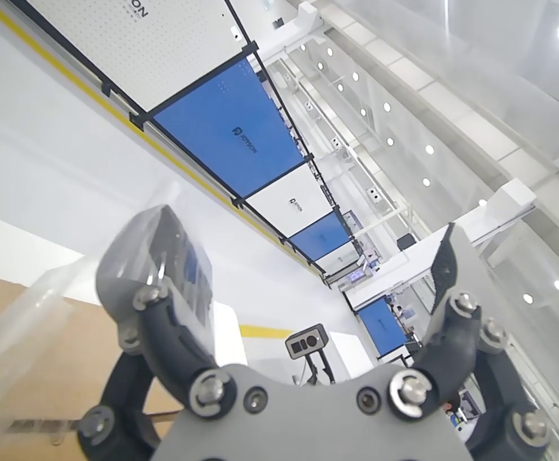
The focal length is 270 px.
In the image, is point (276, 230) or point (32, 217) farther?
point (276, 230)

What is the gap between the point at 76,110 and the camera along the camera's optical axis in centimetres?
167.5

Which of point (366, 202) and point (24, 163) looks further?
point (366, 202)

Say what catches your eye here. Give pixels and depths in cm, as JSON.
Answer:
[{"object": "wall panels", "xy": [229, 133], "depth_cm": 259.1}]

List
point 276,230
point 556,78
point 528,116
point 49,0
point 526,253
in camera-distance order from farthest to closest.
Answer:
point 526,253 → point 528,116 → point 556,78 → point 276,230 → point 49,0

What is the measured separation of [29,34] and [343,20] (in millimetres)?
10354

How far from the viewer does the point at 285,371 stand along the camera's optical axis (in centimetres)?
238.5

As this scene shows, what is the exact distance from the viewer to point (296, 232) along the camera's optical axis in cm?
447.8

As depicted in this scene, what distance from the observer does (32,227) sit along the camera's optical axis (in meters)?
1.121

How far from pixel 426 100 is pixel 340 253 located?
5.916 metres

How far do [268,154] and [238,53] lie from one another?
1099 millimetres

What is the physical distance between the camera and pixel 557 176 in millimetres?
5997

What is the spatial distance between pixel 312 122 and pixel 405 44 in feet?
12.760

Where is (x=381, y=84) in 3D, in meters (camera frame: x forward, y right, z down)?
(8.526, 3.475, -5.033)

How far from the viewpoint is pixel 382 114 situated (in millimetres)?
8808

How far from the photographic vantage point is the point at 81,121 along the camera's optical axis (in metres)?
1.668

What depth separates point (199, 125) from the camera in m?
2.436

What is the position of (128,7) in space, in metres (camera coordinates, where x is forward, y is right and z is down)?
(1.608, -0.948, -1.383)
